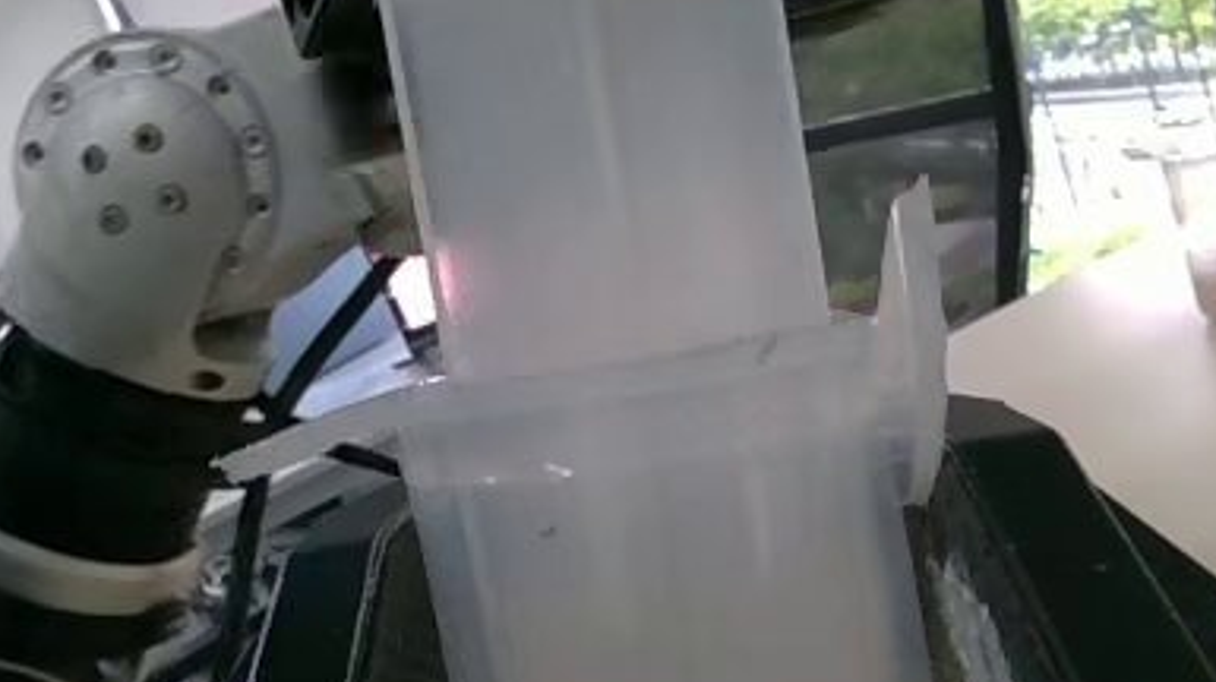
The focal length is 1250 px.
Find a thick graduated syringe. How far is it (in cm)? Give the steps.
Position in the image: (655, 506)
Edge pixels: (401, 455), (877, 391)
Apparent span = √((877 − 401)² + (455 − 391)²) = 480 px
True span ≈ 3.1 cm
Depth = focal length × true span / apparent span = 1250 × 3.1 / 480 = 8.1 cm
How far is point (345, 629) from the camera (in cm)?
7.5
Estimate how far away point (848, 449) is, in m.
0.08
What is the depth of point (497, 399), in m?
0.08
